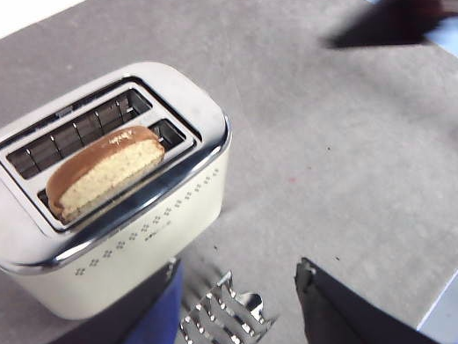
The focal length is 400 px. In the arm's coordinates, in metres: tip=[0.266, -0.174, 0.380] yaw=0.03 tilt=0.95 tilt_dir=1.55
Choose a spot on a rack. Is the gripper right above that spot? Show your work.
Rack: at (222, 327)
Going straight down, the gripper lands: below the image
Offset right in the image ≈ 0.002 m
Offset up in the image ≈ 0.079 m
Image right, in the arm's axes = (cos(yaw), sin(yaw)) = (cos(0.03), sin(0.03)) = (1.000, 0.030)
Image up, in the arm's axes = (-sin(yaw), cos(yaw)) = (-0.030, 1.000)
Move = offset right · image right + offset up · image up = 0.002 · (1.000, 0.030) + 0.079 · (-0.030, 1.000) = (0.000, 0.079) m
New position = tip + move = (0.266, -0.174) + (0.000, 0.079) = (0.266, -0.095) m
Distance to move = √(0.000² + 0.079²) = 0.079 m
Lined up (within 0.02 m)? 0.079 ≥ 0.02, so no
